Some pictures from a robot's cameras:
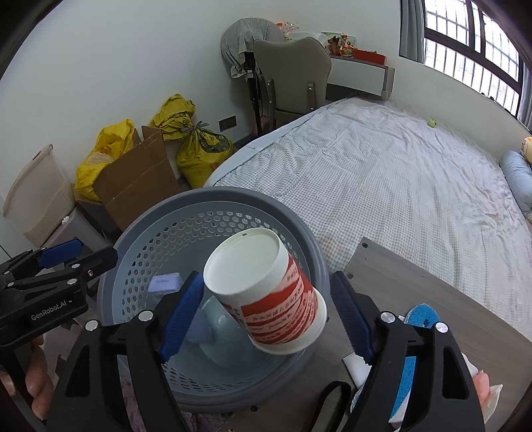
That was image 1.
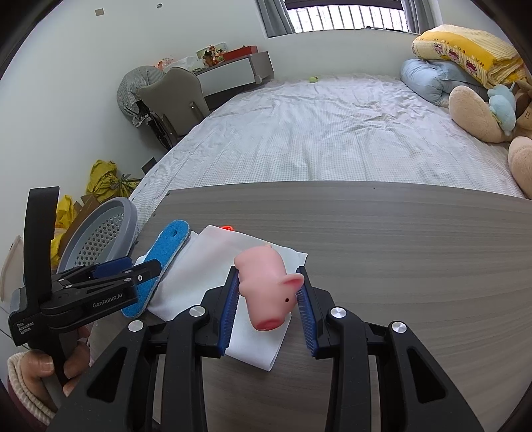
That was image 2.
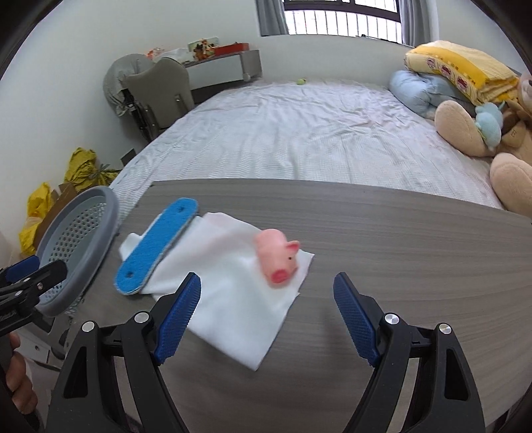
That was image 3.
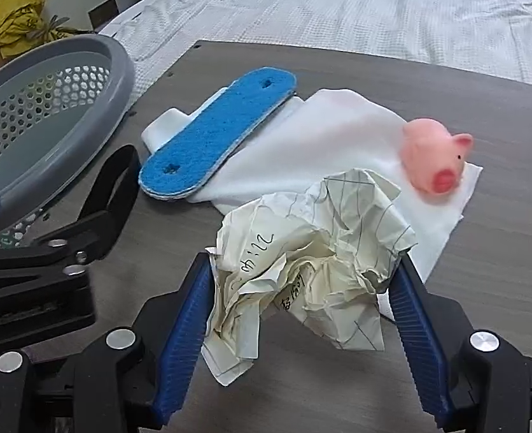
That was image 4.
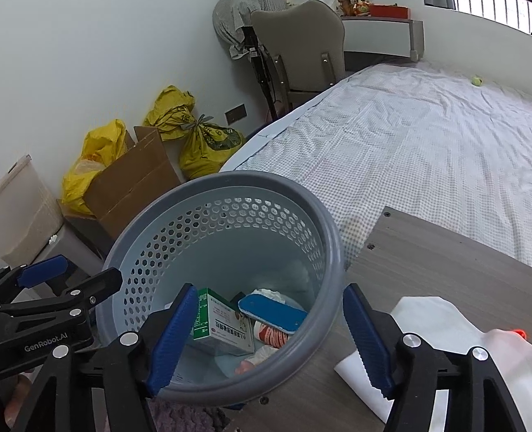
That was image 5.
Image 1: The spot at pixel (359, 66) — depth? 31.7 inches
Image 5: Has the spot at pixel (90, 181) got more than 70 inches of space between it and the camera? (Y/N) N
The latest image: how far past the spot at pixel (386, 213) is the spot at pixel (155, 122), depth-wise 32.2 inches
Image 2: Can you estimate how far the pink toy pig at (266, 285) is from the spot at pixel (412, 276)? 5.3 inches
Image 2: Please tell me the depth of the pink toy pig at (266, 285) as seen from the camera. 3.9 inches
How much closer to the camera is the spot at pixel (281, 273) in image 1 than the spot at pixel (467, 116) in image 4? 5.2 inches
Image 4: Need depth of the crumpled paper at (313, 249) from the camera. 4.6 inches
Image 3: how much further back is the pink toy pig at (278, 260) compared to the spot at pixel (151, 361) 4.1 inches
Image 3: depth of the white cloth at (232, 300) 6.4 inches
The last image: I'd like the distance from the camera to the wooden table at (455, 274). 7.2 inches
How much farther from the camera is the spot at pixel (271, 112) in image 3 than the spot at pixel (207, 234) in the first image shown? 15.3 inches
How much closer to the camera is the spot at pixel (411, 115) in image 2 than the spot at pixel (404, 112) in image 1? 14.5 inches
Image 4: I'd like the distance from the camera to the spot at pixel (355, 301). 4.5 inches
